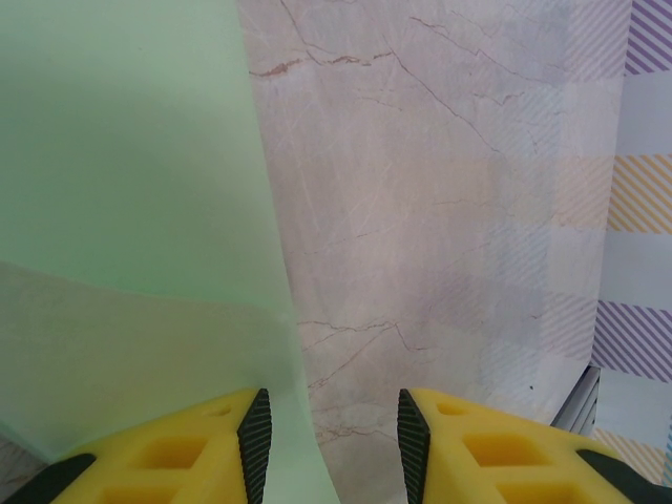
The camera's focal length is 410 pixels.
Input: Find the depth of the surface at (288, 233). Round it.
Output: 0.10 meters
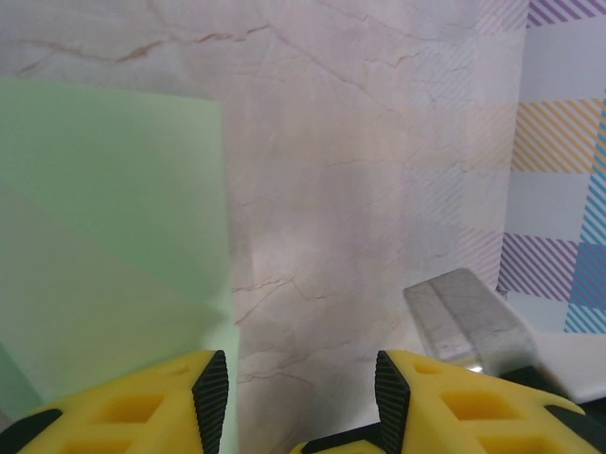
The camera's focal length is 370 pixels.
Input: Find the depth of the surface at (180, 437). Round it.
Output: 0.06 meters
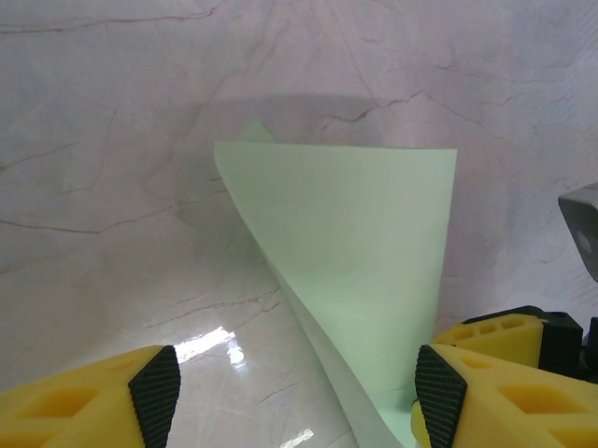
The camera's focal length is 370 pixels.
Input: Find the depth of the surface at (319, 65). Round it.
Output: 0.14 meters
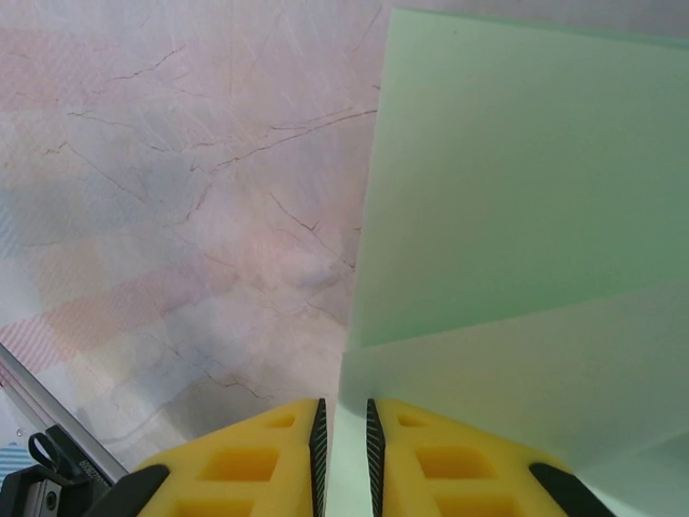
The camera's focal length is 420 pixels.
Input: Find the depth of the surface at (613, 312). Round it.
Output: 0.06 meters
